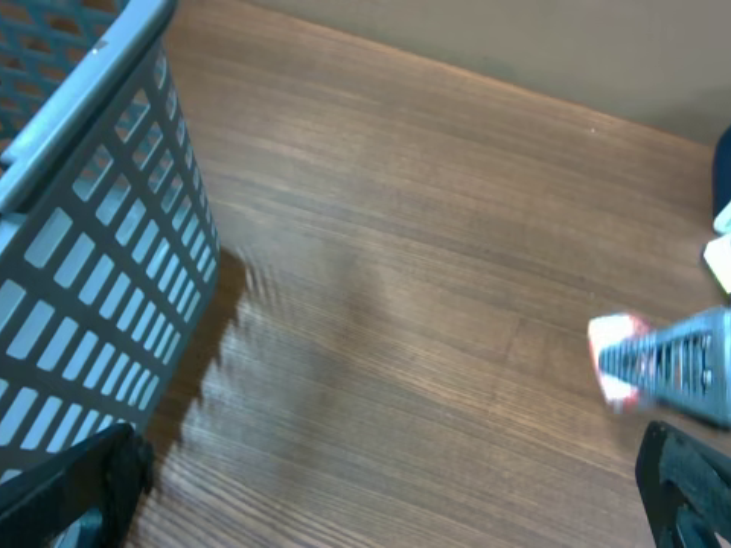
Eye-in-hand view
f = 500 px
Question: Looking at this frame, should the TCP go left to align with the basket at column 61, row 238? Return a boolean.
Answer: true

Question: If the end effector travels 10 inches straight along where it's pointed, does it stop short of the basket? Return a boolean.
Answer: false

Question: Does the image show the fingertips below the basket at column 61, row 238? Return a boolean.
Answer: true

